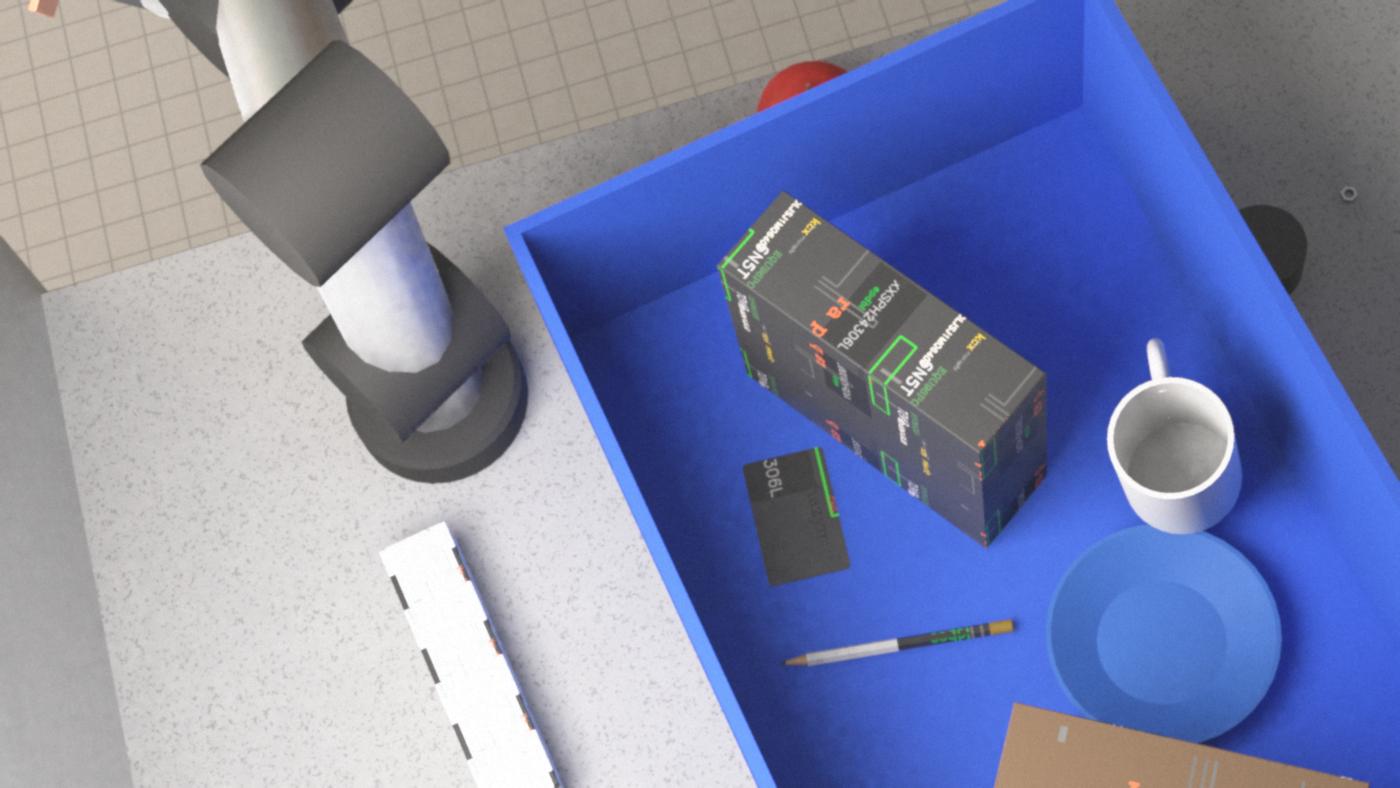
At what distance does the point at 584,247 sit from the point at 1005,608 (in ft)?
1.147

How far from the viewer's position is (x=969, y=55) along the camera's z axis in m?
1.689

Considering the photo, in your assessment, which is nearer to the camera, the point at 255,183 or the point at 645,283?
the point at 255,183

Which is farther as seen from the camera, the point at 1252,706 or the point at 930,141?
the point at 930,141

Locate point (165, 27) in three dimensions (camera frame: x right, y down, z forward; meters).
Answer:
(-0.566, -0.388, 2.846)

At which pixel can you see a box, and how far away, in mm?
[887,368], 1576 mm

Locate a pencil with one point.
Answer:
(903, 643)

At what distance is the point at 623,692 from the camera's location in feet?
5.596

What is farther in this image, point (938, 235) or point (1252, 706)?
point (938, 235)

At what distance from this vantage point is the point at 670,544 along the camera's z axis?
5.696 feet

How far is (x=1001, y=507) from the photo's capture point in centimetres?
167.3

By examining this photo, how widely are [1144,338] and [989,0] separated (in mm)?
1053

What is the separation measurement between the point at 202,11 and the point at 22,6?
1.439 meters

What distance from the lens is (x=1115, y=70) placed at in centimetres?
169.2

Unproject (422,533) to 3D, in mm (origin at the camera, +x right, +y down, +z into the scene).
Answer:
(-178, 89, 1723)

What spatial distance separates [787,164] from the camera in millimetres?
1714

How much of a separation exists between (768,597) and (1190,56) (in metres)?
0.474

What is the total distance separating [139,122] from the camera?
2806 millimetres

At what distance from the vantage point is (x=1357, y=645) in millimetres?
1657
